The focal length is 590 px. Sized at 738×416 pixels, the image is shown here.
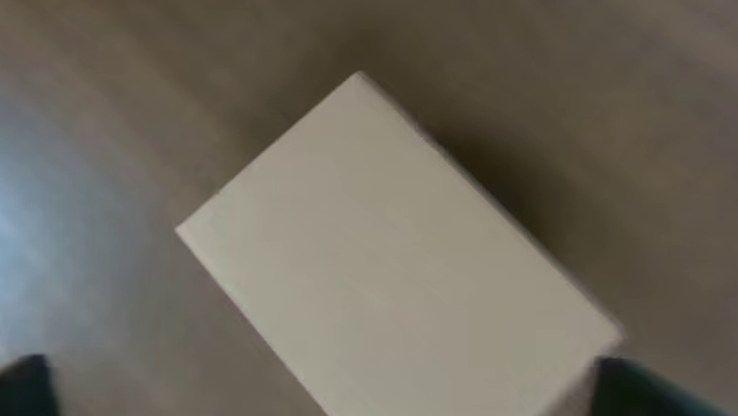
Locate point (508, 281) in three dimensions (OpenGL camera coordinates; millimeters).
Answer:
(71, -37, -307)

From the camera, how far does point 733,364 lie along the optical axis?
39.5 cm

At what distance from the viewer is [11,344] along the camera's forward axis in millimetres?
404

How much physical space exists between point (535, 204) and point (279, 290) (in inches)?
7.99

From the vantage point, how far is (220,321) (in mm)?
405

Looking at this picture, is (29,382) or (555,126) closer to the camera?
(29,382)

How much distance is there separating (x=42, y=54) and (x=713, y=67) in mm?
521

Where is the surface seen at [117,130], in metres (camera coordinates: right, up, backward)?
(-0.195, 0.060, -0.437)

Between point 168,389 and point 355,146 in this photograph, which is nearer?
point 355,146

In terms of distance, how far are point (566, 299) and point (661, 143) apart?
0.19m

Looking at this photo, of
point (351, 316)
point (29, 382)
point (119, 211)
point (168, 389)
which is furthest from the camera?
point (119, 211)

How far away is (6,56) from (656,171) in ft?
1.68

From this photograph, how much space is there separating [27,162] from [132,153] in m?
0.08

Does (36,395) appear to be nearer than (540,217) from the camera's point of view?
Yes

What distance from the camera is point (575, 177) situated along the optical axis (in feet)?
1.39

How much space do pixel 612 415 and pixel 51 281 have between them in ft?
1.37

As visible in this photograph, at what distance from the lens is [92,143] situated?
43.5 cm

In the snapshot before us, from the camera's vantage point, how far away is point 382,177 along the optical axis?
32.0cm

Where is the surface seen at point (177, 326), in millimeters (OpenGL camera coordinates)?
(-134, -83, -405)

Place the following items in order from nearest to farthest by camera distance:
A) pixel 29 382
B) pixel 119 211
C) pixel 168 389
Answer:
1. pixel 29 382
2. pixel 168 389
3. pixel 119 211

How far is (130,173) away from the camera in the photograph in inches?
16.91

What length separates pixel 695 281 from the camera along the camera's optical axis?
0.41m

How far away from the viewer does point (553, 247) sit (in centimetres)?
41.3
